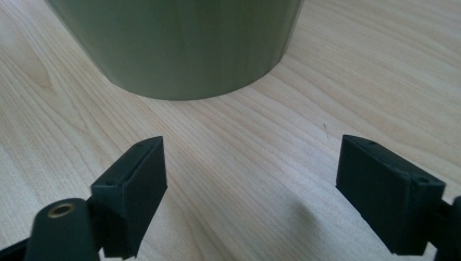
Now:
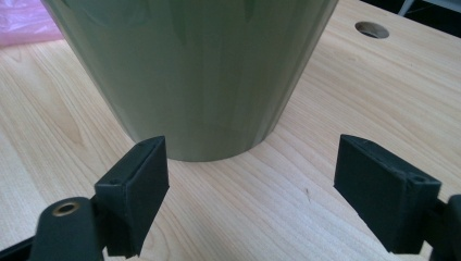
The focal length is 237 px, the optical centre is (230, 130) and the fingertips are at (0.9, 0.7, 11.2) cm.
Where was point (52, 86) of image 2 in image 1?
[17, 29]
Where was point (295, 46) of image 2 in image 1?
out of view
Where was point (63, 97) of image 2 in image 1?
[30, 40]
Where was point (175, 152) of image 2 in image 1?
[160, 95]
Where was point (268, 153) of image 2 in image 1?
[273, 87]
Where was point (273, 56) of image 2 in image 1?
out of view
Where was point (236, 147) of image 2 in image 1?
[233, 85]
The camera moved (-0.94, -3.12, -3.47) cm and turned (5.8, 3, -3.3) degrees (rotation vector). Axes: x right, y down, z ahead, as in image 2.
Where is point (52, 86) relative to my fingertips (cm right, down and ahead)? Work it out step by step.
Match in image 1: (17, 29)
Lens distortion: small
Without the rotation = (17, 29) rotated by (-5.8, -3, 3.3) degrees = (9, 40)
Shift in y = 40 - 86 = -46 px
Pixels from centre = 40 - 130 = -90 px
Depth = (focal length × move down - pixels from centre × move ahead) / shift = (237 × (-3.12) - (-90) × (-3.47)) / (-46) = (-739.44 - 312.3) / (-46) = -1051.74 / (-46) = 22.9 cm
Right of the camera = (x - centre x) × depth / focal length = (52 - 230) × 22.9 / 237 = -17.2 cm
Down from the camera = (y - centre y) × depth / focal length = (86 - 130) × 22.9 / 237 = -4.3 cm
From the fingertips = (right, down, depth) - fingertips = (-17.2, -4.3, 22.9) - (0.9, 0.7, 11.2) = (-18.1, -5.0, 11.7) cm
Between the fingers? no
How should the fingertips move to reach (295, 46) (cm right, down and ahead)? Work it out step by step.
Match in image 1: out of view, so can't triangulate
Estimated depth ≈ 12.5 cm
Right of the camera = (x - centre x) × depth / focal length = (295 - 230) × 12.5 / 237 = 3.4 cm
Down from the camera = (y - centre y) × depth / focal length = (46 - 130) × 12.5 / 237 = -4.4 cm
From the fingertips = (right, down, depth) - fingertips = (3.4, -4.4, 12.5) - (0.9, 0.7, 11.2) = (2.5, -5.1, 1.3) cm
Between the fingers? no
